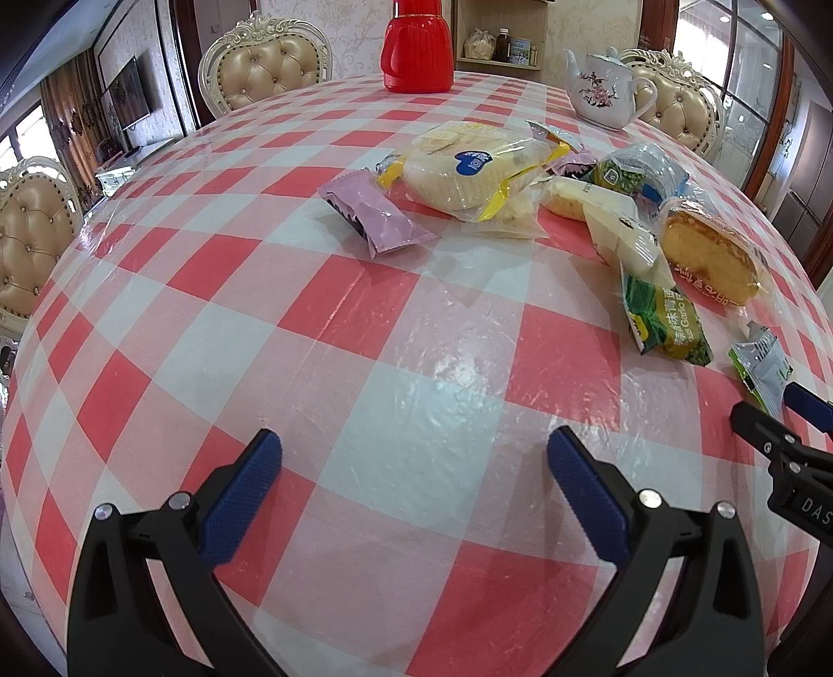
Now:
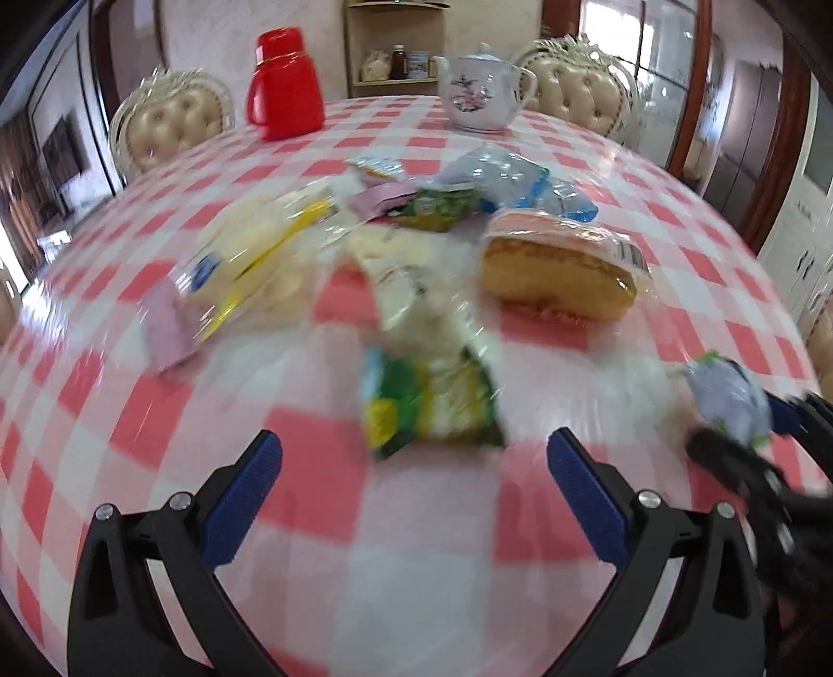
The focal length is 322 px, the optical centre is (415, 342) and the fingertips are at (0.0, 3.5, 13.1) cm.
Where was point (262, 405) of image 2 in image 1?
[515, 302]
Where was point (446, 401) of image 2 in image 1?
[675, 319]
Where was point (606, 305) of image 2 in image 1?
[738, 290]
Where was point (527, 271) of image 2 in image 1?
[695, 245]
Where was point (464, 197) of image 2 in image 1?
[636, 179]
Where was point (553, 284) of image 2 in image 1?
[709, 260]
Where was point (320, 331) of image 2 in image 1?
[547, 251]
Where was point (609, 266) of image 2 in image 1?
[746, 260]
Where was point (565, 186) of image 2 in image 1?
[699, 191]
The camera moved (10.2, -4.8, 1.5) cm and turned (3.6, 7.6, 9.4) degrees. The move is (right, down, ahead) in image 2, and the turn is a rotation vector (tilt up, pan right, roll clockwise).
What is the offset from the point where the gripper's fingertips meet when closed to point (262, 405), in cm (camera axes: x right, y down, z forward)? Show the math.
In image 1: (515, 302)
Lens distortion: too large to triangulate
Depth by eye ≈ 14.6 cm
Right of the camera ≈ -7.6 cm
Down from the camera ≈ 3.1 cm
Offset = (right, down, depth) − fingertips = (-7.6, 3.1, 14.6) − (0.0, 3.5, 13.1) = (-7.6, -0.4, 1.5) cm
If I closed now, would that point be between the fingertips? no
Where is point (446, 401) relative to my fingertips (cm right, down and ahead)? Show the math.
In image 1: (675, 319)
Lens distortion: too large to triangulate
Depth by eye ≈ 12.8 cm
Right of the camera = (x − centre x) × depth / focal length = (446 − 415) × 12.8 / 322 = 1.2 cm
Down from the camera = (y − centre y) × depth / focal length = (401 − 342) × 12.8 / 322 = 2.3 cm
Offset = (right, down, depth) − fingertips = (1.2, 2.3, 12.8) − (0.0, 3.5, 13.1) = (1.2, -1.2, -0.3) cm
If I closed now, would that point be between the fingertips? maybe
